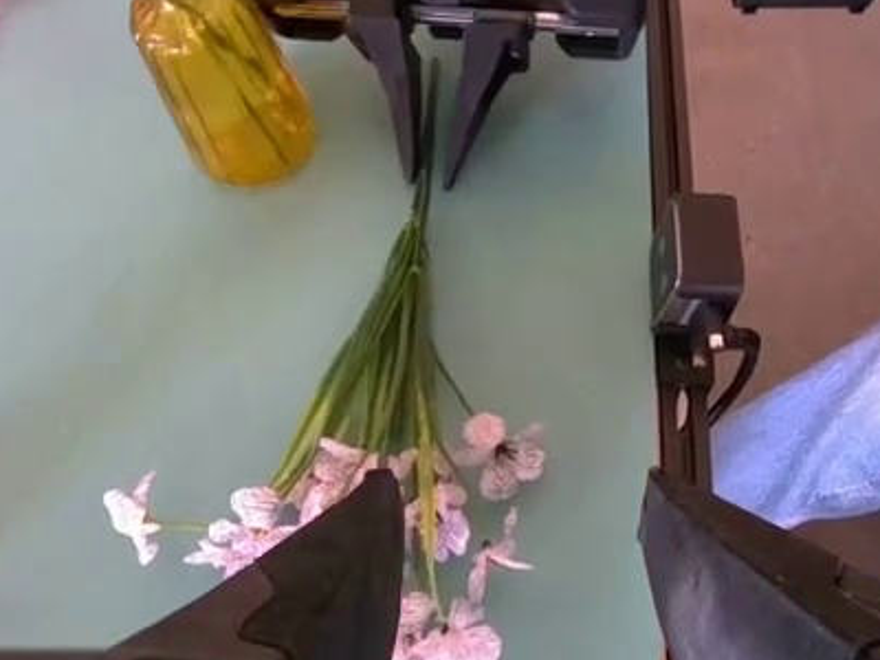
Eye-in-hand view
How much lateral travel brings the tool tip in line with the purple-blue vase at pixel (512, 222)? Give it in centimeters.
Purple-blue vase not found.
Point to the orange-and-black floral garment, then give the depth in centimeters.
Not in view.
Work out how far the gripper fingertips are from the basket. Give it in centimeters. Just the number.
Can't see any basket.
